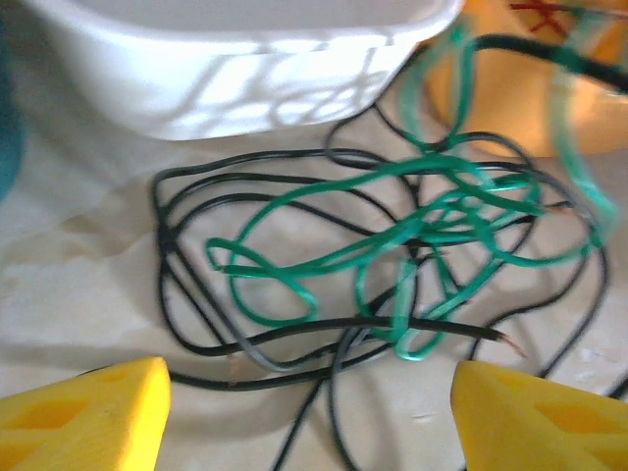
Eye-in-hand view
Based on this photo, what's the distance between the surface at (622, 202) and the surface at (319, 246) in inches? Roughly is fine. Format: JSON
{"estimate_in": 8}
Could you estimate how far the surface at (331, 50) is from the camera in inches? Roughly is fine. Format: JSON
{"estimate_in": 5}
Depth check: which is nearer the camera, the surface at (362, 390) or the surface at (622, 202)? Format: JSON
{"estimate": "surface at (362, 390)"}
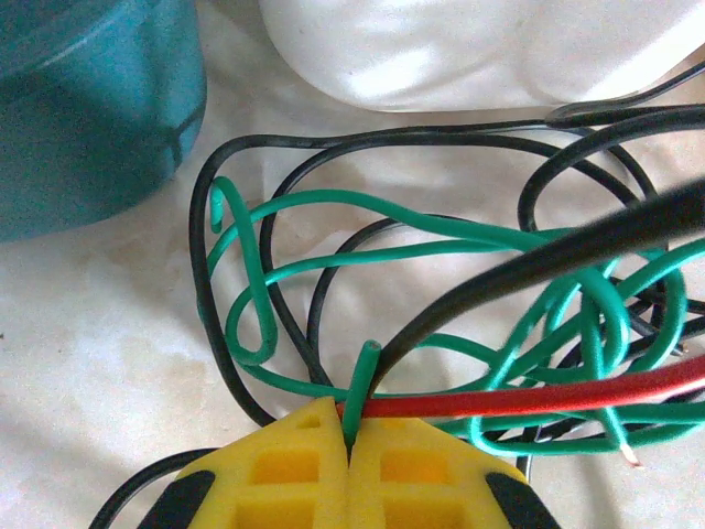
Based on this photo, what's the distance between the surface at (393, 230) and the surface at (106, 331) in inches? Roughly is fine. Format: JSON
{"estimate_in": 3}
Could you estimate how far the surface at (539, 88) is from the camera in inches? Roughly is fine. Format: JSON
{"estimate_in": 5}
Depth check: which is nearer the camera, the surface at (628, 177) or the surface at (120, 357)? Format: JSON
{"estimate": "surface at (120, 357)"}
